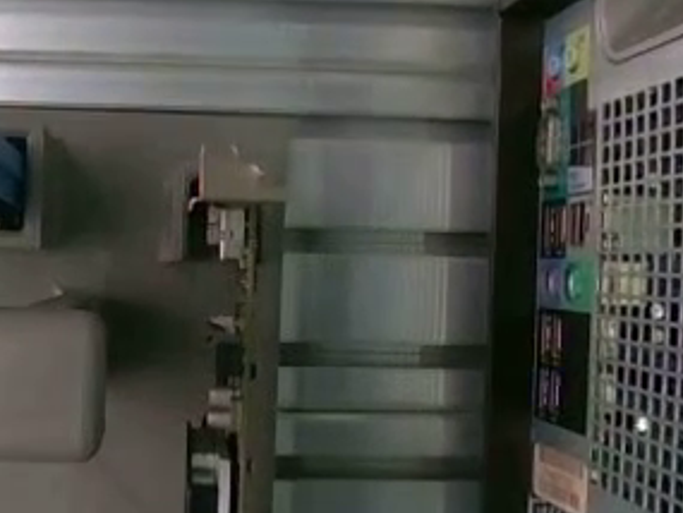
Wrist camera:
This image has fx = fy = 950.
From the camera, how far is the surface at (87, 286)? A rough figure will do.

31 cm

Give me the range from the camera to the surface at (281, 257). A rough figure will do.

33 cm

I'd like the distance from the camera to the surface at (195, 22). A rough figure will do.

32 cm

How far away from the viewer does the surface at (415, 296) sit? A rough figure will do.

34 cm

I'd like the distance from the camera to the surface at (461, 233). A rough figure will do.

34 cm

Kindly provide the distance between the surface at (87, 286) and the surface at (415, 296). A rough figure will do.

11 cm

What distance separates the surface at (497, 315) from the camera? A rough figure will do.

33 cm

